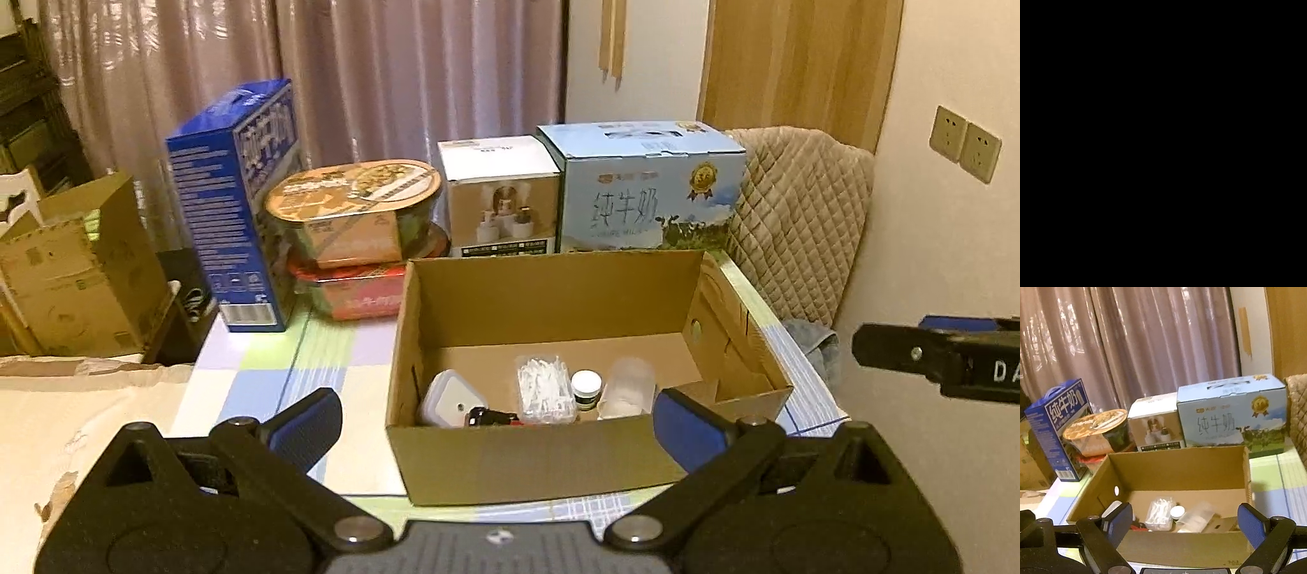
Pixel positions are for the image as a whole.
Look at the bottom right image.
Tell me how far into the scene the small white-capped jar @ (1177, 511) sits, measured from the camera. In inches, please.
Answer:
I'd say 18.0 in.
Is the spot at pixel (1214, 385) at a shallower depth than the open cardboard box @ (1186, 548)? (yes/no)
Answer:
no
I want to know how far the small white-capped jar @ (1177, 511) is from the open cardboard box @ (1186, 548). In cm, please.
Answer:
Approximately 13.7 cm.
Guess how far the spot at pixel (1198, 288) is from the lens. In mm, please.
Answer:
That's 1190 mm.
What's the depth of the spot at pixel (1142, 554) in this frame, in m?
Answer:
0.368 m from the camera.
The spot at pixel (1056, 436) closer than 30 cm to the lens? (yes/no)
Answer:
no
